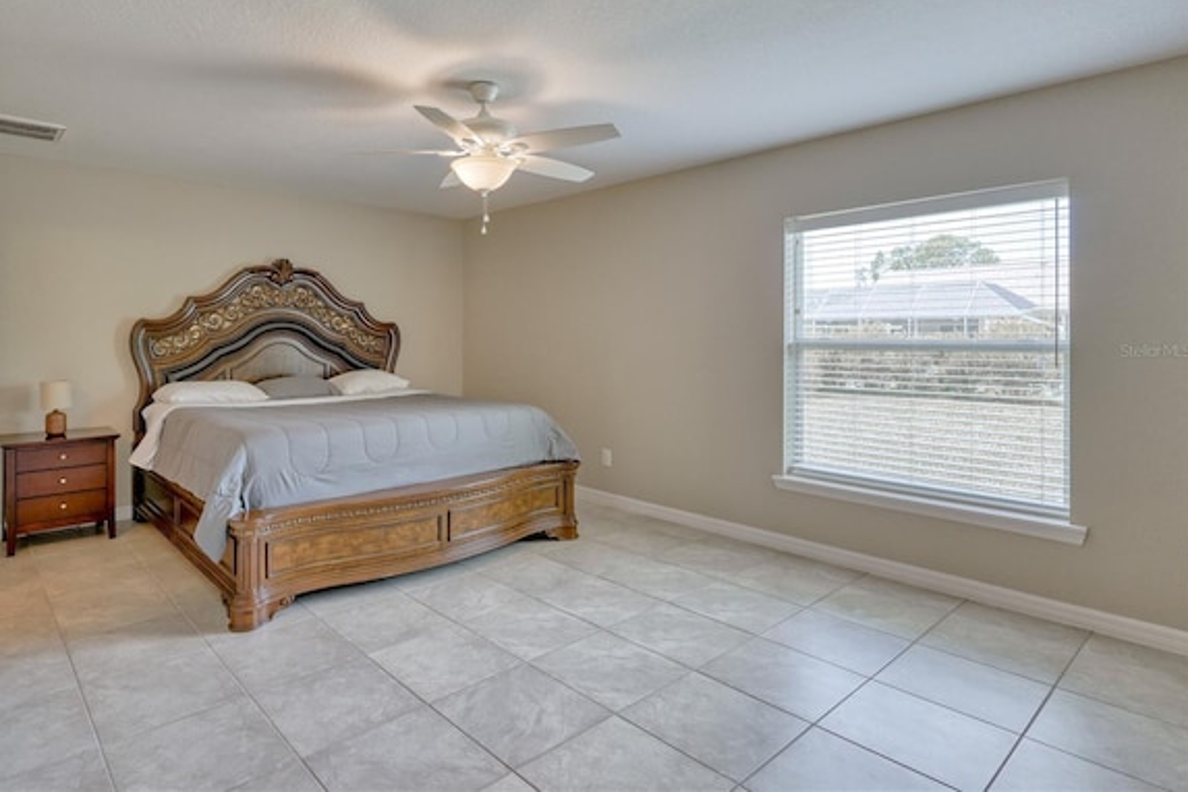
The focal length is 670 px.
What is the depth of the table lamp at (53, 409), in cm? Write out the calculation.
Opposite edges: (54, 380), (54, 439)
Physical span ≈ 36.5 cm
Span in the image = 439 − 380 = 59 px
Depth = focal length × physical span ÷ span in the image = 670 × 36.5 ÷ 59 = 414.5 cm
